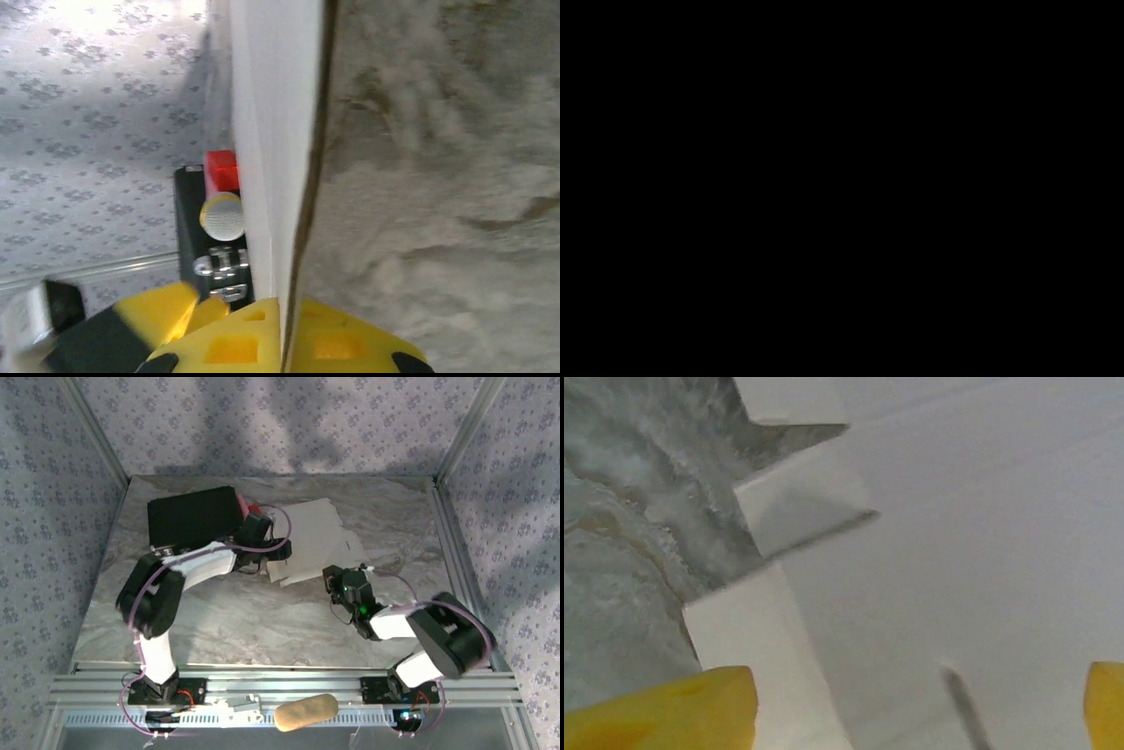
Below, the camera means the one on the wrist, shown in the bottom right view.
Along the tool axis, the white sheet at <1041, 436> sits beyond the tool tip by 14 cm.
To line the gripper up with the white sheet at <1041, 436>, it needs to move 5 cm right.
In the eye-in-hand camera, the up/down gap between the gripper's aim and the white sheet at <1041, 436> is 1 cm up.
